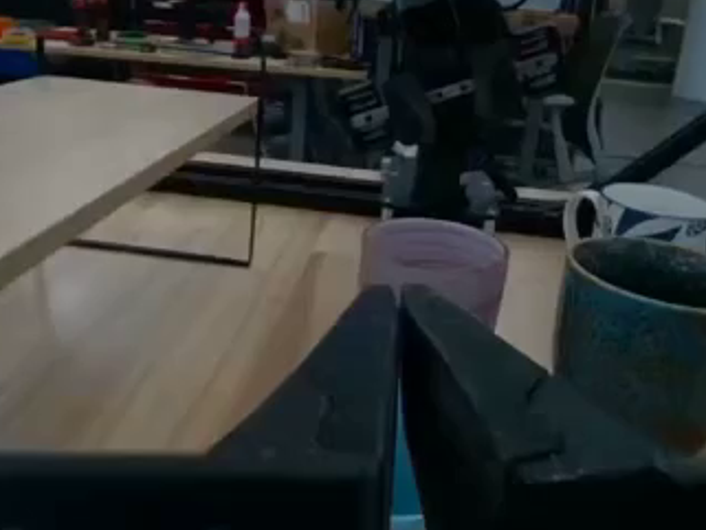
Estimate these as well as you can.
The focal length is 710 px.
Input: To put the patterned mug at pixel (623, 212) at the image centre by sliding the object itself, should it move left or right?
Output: left
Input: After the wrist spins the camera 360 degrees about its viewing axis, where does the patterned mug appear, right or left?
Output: right
